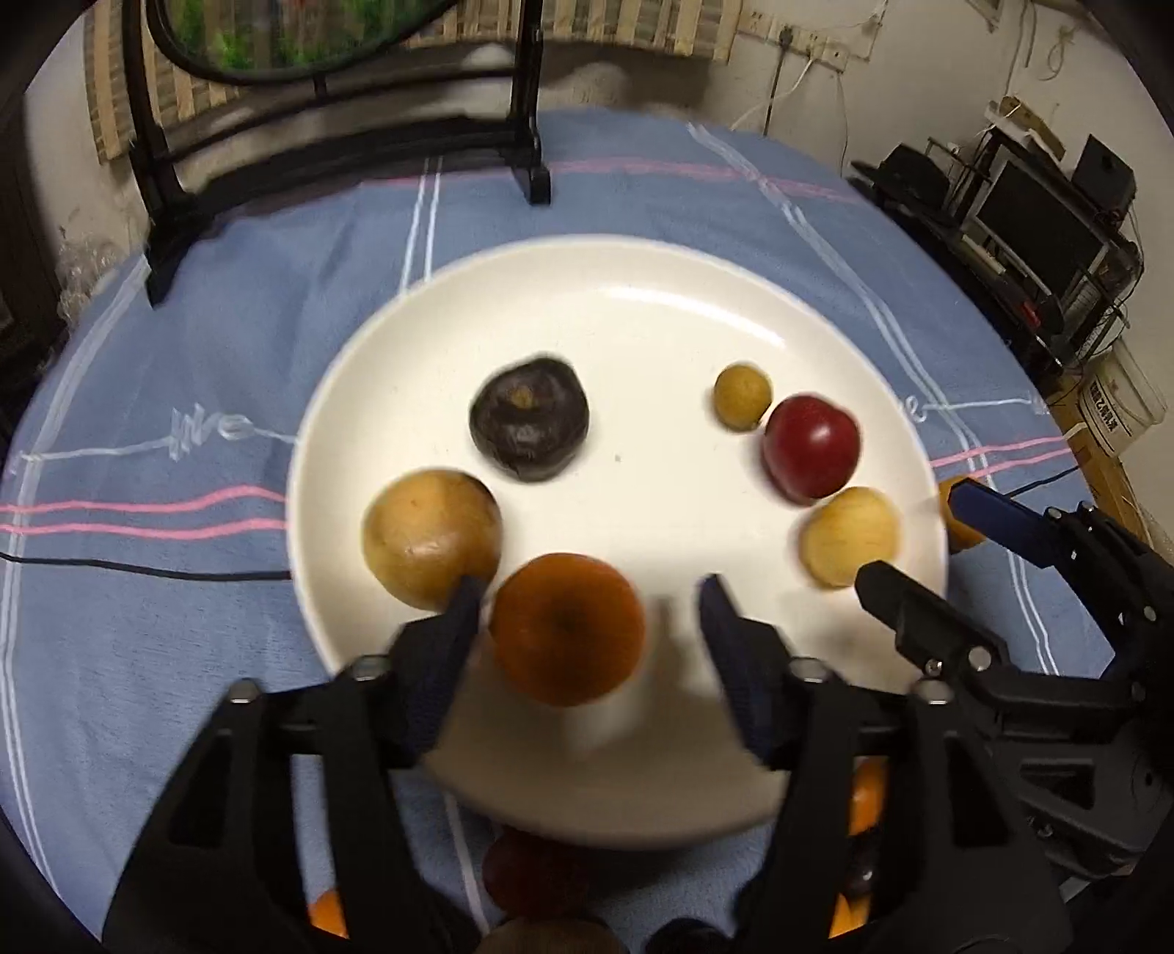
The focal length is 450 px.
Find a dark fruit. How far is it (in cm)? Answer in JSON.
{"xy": [527, 420], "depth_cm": 15.4}
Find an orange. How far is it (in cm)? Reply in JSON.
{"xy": [566, 629], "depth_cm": 10.7}
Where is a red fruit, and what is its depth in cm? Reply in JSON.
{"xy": [810, 448], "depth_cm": 15.1}
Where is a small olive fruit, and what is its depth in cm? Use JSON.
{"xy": [744, 398], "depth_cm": 17.8}
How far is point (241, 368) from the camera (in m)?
0.180
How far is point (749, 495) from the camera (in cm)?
17.5
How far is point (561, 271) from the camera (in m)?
0.209
